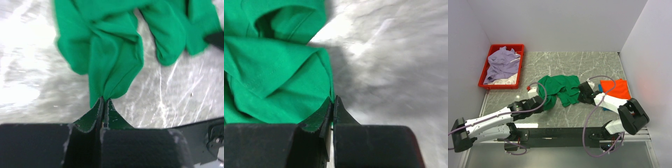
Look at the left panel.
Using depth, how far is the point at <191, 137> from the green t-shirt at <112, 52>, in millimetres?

About 303 mm apart.

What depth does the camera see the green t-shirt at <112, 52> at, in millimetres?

About 210 mm.

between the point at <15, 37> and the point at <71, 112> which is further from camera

The point at <71, 112> is further.

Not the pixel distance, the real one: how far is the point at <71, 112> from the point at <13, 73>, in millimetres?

Somewhere around 104 mm.

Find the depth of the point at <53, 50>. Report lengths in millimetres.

That's 206 mm.

